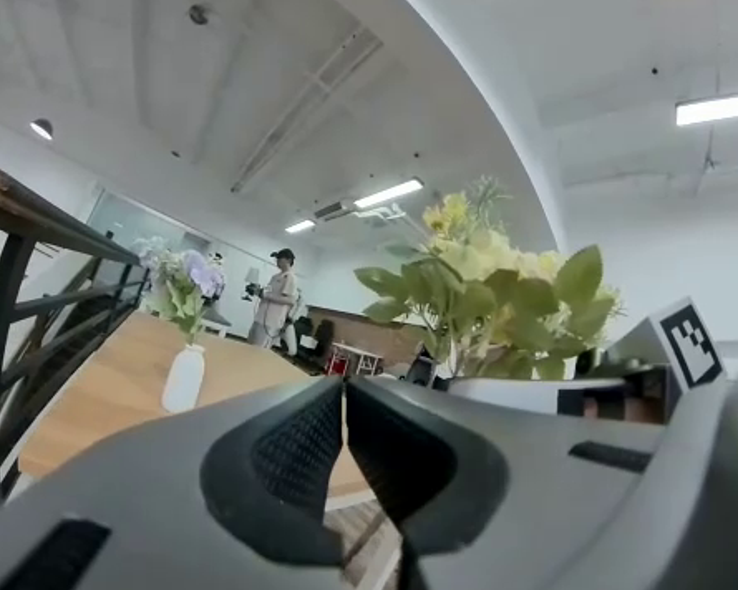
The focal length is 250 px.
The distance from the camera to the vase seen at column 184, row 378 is 37 cm.
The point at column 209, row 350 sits 85 cm from the camera.
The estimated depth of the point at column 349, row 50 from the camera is 157 cm.
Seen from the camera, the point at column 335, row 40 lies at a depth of 144 cm.
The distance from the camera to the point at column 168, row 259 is 32 cm.
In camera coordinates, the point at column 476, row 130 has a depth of 111 cm.
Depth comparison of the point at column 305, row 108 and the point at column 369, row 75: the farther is the point at column 305, row 108.
